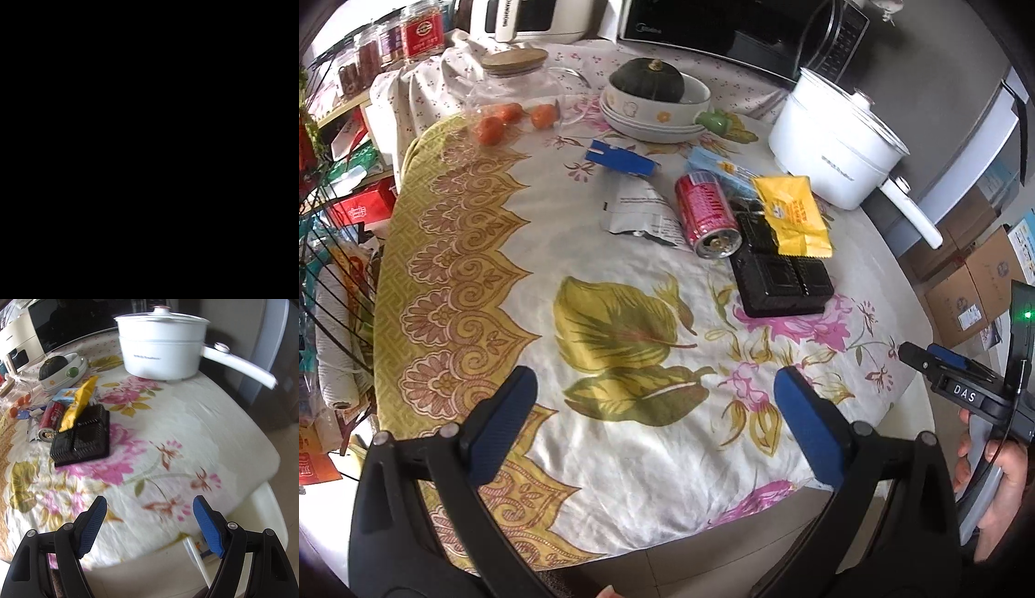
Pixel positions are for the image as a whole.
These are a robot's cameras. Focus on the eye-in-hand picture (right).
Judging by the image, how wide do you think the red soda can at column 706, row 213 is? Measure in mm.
50
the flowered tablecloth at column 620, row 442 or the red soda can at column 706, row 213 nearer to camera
flowered tablecloth
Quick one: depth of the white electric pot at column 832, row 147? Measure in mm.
319
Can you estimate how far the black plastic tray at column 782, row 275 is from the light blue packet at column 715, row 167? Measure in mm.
148
